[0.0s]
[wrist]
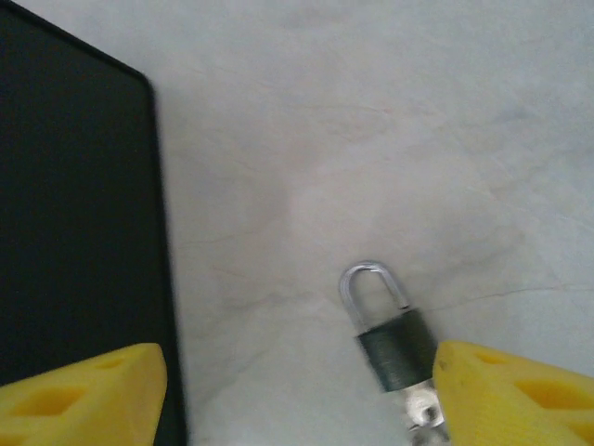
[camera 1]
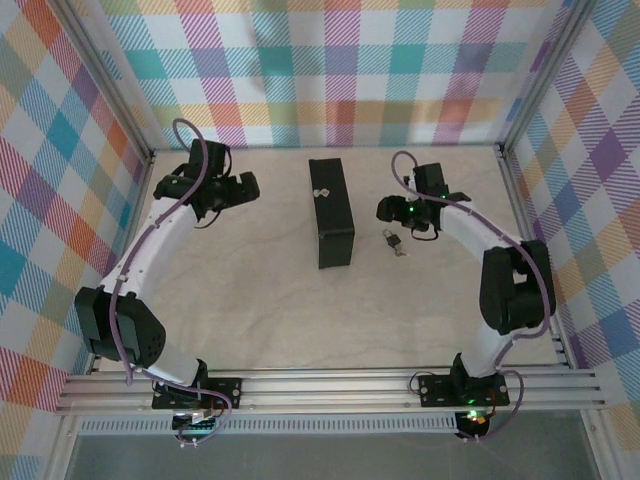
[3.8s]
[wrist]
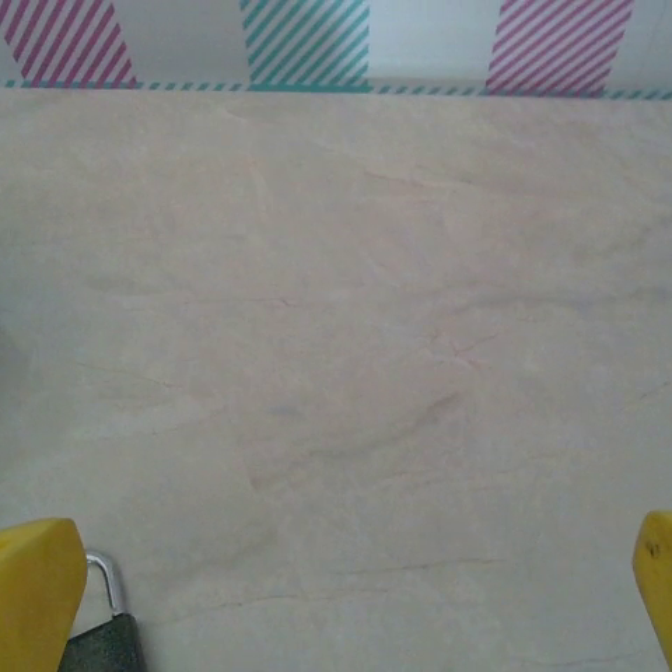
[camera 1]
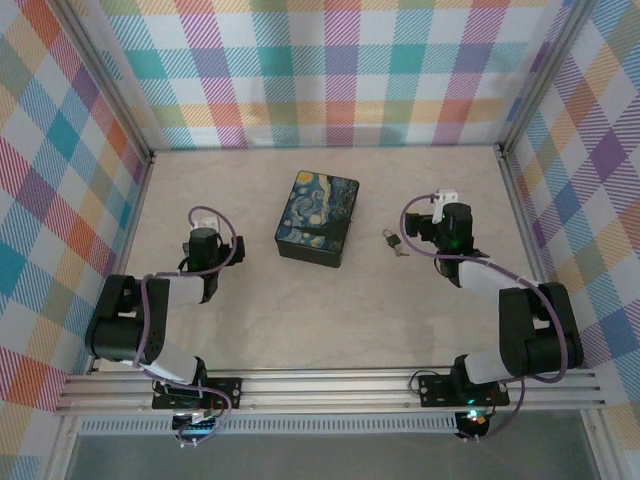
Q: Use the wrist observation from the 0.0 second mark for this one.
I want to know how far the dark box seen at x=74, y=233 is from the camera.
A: Maybe 17.7cm.
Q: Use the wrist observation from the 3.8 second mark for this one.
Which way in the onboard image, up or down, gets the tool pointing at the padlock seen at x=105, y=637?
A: It's down.
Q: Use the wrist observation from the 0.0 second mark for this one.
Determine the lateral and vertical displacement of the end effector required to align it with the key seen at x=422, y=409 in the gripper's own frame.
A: I'd say 5.9cm to the right and 7.9cm down.
